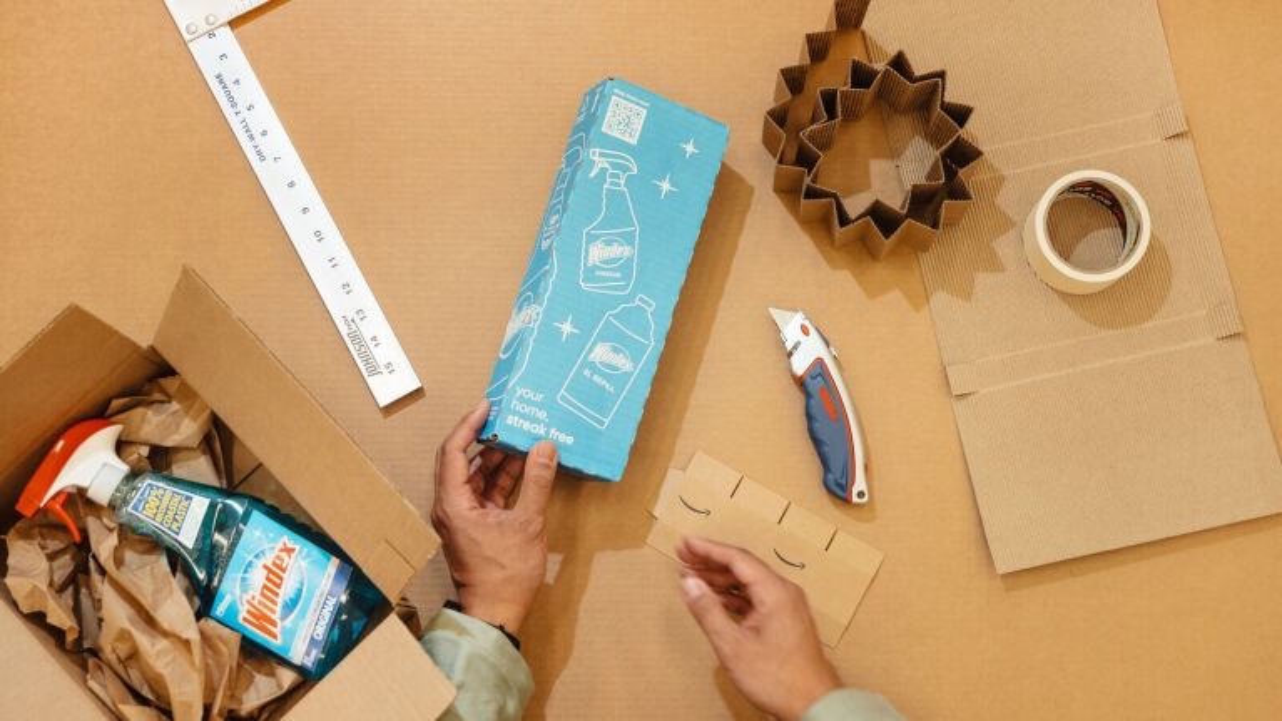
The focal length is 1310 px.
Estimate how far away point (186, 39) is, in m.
1.150
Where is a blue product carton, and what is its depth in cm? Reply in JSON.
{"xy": [605, 276], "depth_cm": 106.2}
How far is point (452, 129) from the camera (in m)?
1.145
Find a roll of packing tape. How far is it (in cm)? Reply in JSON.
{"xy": [1114, 204], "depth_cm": 111.2}
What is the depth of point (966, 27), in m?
1.145
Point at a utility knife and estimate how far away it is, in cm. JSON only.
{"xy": [826, 405], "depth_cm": 108.9}
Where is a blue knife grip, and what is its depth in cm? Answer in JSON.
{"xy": [829, 429], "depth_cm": 108.9}
